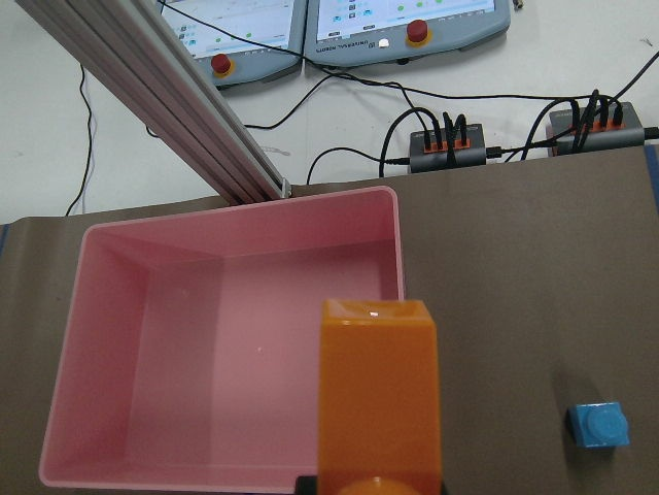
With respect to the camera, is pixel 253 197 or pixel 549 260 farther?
pixel 253 197

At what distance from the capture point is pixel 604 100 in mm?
533

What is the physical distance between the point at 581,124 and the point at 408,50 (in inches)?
10.59

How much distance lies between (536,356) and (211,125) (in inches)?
13.79

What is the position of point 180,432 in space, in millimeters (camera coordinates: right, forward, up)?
(-155, 491, -192)

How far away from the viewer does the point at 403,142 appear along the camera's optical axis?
2.189ft

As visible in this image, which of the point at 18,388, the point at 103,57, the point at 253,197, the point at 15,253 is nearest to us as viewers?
the point at 103,57

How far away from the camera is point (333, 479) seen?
112 mm

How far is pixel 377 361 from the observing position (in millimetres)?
116

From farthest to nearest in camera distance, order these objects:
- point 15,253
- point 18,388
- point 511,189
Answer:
point 15,253 → point 18,388 → point 511,189

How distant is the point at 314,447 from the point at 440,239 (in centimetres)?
23.8

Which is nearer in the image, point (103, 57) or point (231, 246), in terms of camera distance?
point (103, 57)

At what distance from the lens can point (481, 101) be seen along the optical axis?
0.66 m

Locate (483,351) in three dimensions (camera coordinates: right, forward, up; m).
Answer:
(0.142, 0.443, -0.098)

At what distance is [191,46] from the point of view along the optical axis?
811 millimetres

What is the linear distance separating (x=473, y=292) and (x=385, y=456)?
0.37 metres

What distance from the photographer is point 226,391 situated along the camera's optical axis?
0.49 metres

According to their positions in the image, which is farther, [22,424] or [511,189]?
[22,424]

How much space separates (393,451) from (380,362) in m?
0.02

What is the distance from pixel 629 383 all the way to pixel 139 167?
2.398 ft

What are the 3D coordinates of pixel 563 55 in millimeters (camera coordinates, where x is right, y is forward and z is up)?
(317, 646, 259)

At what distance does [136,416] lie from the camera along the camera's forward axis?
0.51m

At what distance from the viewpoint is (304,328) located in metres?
0.49
